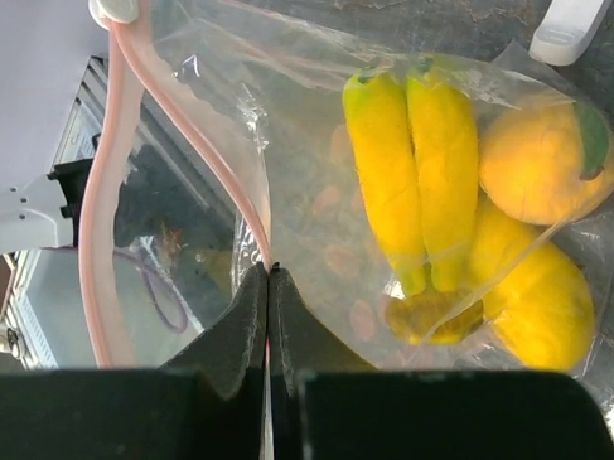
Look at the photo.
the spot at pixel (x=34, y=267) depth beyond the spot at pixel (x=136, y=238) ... 23.8 centimeters
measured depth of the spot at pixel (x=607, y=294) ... 33.3 centimeters
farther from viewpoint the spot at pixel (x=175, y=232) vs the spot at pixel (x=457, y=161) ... The spot at pixel (x=175, y=232)
